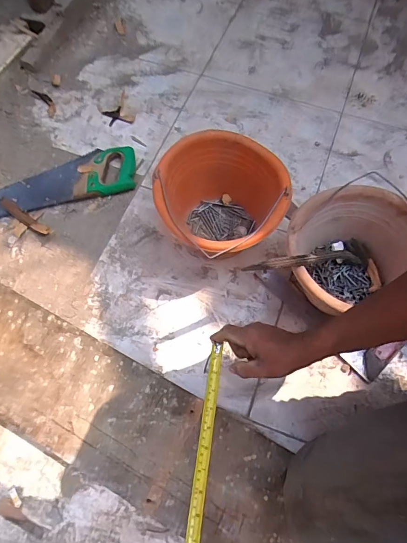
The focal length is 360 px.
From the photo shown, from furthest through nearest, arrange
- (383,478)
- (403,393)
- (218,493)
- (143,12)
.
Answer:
(143,12), (403,393), (218,493), (383,478)

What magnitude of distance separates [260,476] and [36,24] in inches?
48.50

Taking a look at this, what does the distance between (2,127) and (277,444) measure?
97.7 centimetres

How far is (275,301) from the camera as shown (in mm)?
732

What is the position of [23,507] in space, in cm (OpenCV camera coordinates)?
(-29.5, 38.8, 60.7)

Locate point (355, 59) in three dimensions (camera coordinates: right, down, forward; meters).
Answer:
(0.420, -0.586, 0.997)

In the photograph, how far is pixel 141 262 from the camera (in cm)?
78.1

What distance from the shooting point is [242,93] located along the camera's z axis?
956mm

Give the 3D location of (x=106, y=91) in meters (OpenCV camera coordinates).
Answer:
(-0.259, -0.485, 0.991)

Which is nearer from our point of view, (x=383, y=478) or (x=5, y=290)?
(x=383, y=478)

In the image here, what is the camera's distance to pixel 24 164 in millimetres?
898

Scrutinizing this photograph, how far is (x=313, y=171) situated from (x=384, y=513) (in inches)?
27.13

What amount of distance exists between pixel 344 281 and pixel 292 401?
0.846ft

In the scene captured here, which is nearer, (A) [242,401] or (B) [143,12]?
(A) [242,401]

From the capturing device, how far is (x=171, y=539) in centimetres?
58.5

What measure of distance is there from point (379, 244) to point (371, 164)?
274mm

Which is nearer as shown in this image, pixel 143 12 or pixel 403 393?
pixel 403 393

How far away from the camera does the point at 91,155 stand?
0.873 metres

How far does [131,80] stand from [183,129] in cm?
22.5

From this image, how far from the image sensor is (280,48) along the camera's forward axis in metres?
1.019

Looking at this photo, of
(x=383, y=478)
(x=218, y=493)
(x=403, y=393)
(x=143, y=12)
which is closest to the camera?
(x=383, y=478)

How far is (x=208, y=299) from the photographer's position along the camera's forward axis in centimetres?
74.9

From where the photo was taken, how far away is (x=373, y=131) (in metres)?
0.910
